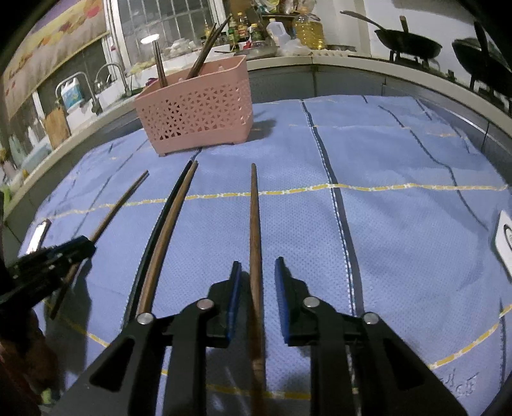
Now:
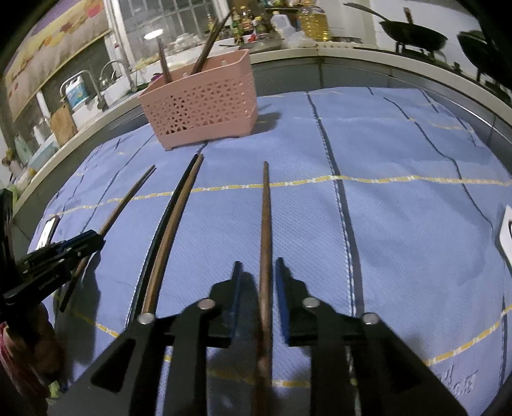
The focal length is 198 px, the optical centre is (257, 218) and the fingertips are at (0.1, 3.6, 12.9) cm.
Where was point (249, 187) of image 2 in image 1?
[245, 195]
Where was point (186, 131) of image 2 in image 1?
[180, 137]
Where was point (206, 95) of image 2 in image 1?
[202, 100]
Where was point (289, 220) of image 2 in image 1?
[286, 229]
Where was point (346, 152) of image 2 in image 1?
[343, 159]
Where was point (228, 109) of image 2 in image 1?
[223, 115]
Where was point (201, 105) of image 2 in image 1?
[196, 111]
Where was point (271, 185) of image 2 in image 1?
[268, 193]
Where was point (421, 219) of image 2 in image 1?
[419, 227]
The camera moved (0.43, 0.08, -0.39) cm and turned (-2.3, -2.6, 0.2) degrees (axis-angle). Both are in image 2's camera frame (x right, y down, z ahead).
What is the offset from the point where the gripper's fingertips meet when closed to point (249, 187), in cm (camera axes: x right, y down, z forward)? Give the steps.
In image 1: (245, 195)
Lens distortion: small
Without the rotation = (245, 195) rotated by (2.3, 2.6, -0.2) degrees = (254, 187)
Parallax in x = 254 - 249 = 5 px, too small to triangulate
Depth ≈ 18.4 cm
Right of the camera = (x - centre x) · depth / focal length = (249 - 257) · 18.4 / 198 = -0.7 cm
Down from the camera = (y - centre y) · depth / focal length = (187 - 218) · 18.4 / 198 = -2.9 cm
From the fingertips = (right, down, depth) - fingertips = (-0.7, -2.9, 18.4) - (0.1, 3.6, 12.9) = (-0.8, -6.5, 5.5) cm
If I closed now, would that point be between the fingertips? no
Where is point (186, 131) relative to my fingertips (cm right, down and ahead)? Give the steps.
In image 1: (180, 137)
Lens distortion: too large to triangulate
Depth ≈ 25.3 cm
Right of the camera ≈ -10.3 cm
Down from the camera ≈ -12.7 cm
From the fingertips = (right, down, depth) - fingertips = (-10.3, -12.7, 25.3) - (0.1, 3.6, 12.9) = (-10.4, -16.3, 12.4) cm
If I closed now, would that point be between the fingertips? no
